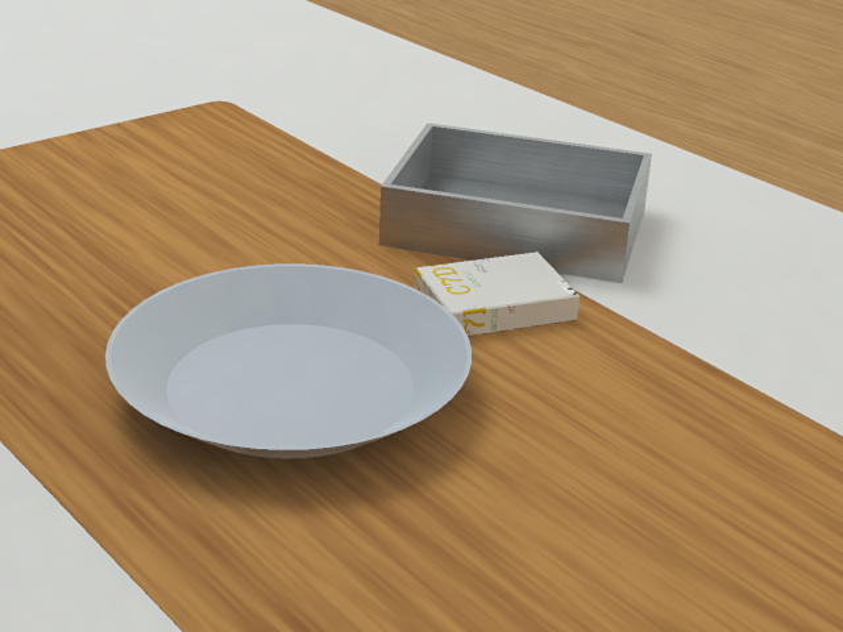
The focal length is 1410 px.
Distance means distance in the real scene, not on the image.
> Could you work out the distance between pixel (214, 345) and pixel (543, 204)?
roughly 22.8 cm
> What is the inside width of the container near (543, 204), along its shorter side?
roughly 8.6 cm
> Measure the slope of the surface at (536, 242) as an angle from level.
roughly 90 deg
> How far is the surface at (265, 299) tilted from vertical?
roughly 50 deg
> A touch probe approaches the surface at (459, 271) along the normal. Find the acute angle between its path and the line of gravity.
roughly 0 deg
